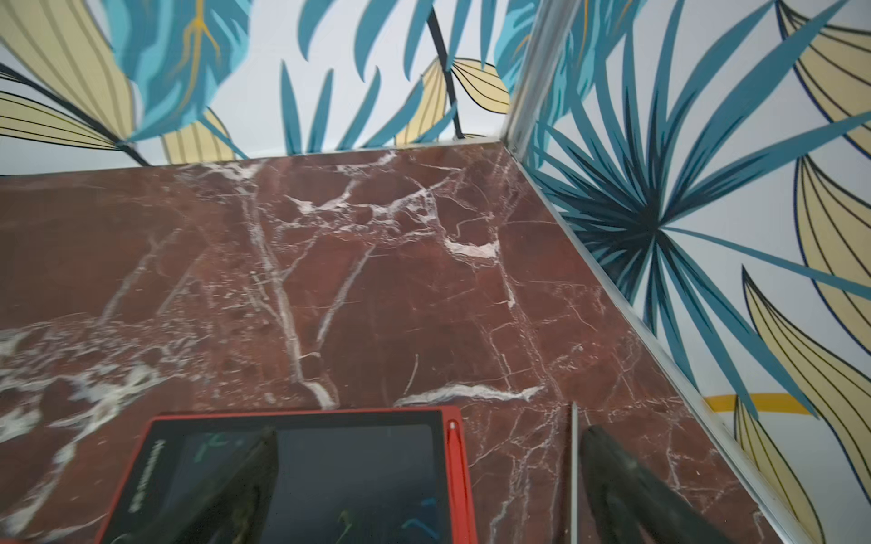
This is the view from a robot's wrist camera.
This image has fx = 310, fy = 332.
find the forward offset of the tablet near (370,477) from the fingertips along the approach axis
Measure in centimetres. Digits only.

6.7

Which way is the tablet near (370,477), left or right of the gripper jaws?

left

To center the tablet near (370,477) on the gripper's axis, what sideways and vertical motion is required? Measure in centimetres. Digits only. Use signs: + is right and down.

(-4.1, 12.9)

